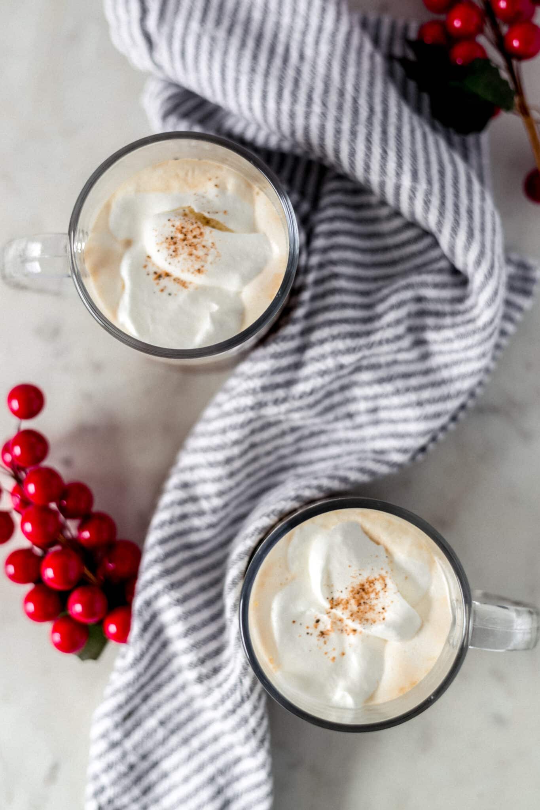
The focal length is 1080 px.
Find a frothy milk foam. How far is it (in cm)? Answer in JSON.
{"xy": [186, 254], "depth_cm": 38.3}
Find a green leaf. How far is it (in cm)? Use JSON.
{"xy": [457, 88], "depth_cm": 42.1}
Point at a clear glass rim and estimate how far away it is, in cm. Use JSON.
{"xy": [292, 525], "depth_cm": 39.9}
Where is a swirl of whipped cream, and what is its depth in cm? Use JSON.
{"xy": [350, 610], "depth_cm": 39.4}
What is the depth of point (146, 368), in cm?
45.4
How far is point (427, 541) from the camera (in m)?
0.40
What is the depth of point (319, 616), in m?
0.40
